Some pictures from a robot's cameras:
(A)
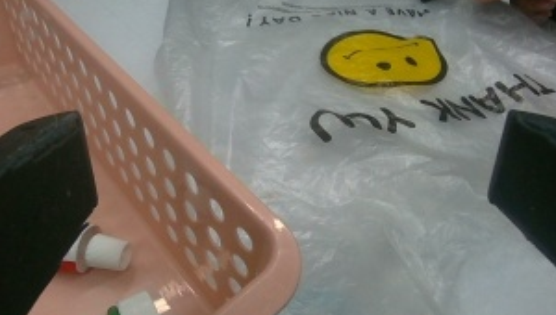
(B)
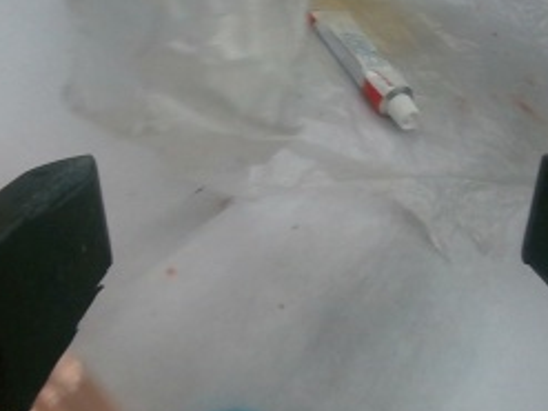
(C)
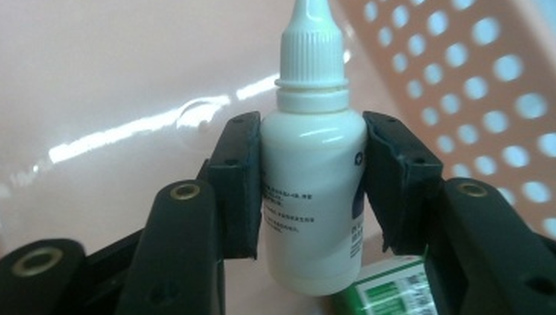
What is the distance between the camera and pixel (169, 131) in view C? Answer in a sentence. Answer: The range from the camera to pixel (169, 131) in view C is 6.4 in.
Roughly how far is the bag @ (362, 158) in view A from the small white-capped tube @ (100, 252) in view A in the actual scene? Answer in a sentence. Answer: The distance separating the bag @ (362, 158) in view A and the small white-capped tube @ (100, 252) in view A is roughly 6.4 in.
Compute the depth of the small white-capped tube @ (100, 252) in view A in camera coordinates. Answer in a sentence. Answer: The camera sees the small white-capped tube @ (100, 252) in view A at a depth of 7.0 in.
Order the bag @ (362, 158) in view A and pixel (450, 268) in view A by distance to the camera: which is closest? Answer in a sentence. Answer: Of the two, the bag @ (362, 158) in view A and pixel (450, 268) in view A, the one nearest the camera is pixel (450, 268) in view A.
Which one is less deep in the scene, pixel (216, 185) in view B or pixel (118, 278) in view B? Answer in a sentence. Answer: Between pixel (216, 185) in view B and pixel (118, 278) in view B, the one that comes first in depth is pixel (118, 278) in view B.
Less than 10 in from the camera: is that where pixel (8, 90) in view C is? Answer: yes
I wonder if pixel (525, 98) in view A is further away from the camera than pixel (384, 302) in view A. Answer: yes
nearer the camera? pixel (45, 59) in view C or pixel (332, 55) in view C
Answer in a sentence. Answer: Out of pixel (45, 59) in view C and pixel (332, 55) in view C, closest to the camera is pixel (332, 55) in view C.
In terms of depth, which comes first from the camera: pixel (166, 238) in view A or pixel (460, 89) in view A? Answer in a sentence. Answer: Of pixel (166, 238) in view A and pixel (460, 89) in view A, nearest the camera position is pixel (166, 238) in view A.
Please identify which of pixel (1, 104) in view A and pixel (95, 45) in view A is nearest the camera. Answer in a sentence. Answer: For pixel (1, 104) in view A versus pixel (95, 45) in view A, closer to the camera is pixel (95, 45) in view A.
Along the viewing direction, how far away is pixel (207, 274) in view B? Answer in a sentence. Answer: The camera is separated from pixel (207, 274) in view B by 8.1 in.
